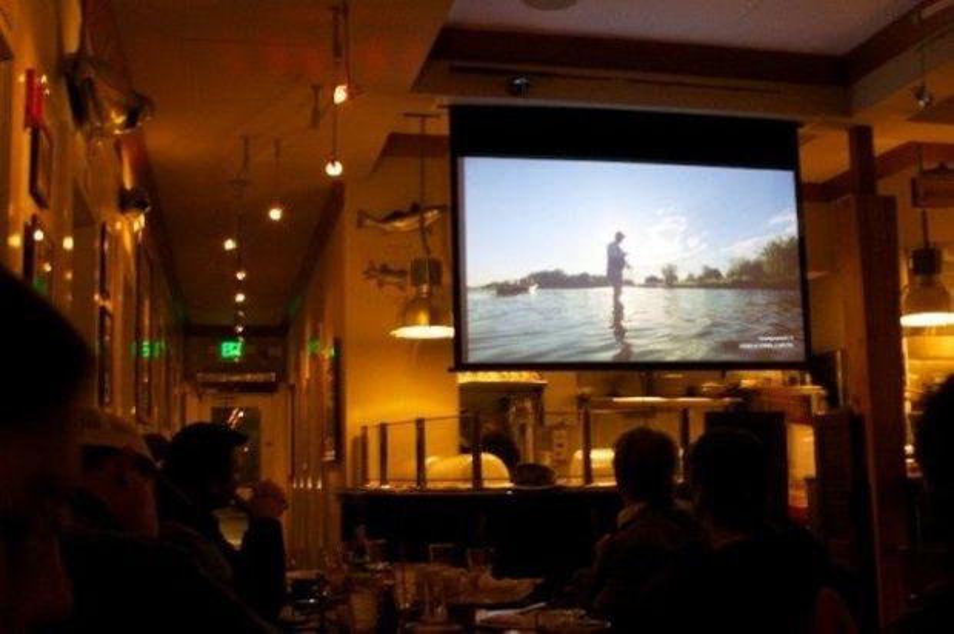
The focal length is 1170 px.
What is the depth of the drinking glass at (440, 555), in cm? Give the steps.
Endpoints: (427, 553), (457, 553)
Actual span ~ 9.1 cm
Span in pixels = 457 - 427 = 30 px
Distance = focal length * actual span / span in pixels = 1170 * 9.1 / 30 = 354.9 cm
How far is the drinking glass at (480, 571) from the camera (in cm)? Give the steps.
Endpoints: (477, 547), (481, 588)
Actual span ~ 12.1 cm
Span in pixels = sqrt((481 - 477)**2 + (588 - 547)**2) = 41 px
Distance = focal length * actual span / span in pixels = 1170 * 12.1 / 41 = 345.3 cm
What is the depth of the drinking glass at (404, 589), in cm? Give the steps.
Endpoints: (406, 563), (406, 609)
Actual span ~ 12.3 cm
Span in pixels = 609 - 563 = 46 px
Distance = focal length * actual span / span in pixels = 1170 * 12.3 / 46 = 312.8 cm
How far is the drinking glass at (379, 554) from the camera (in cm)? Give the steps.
Endpoints: (375, 539), (378, 570)
Actual span ~ 10.5 cm
Span in pixels = sqrt((378 - 375)**2 + (570 - 539)**2) = 31 px
Distance = focal length * actual span / span in pixels = 1170 * 10.5 / 31 = 396.3 cm
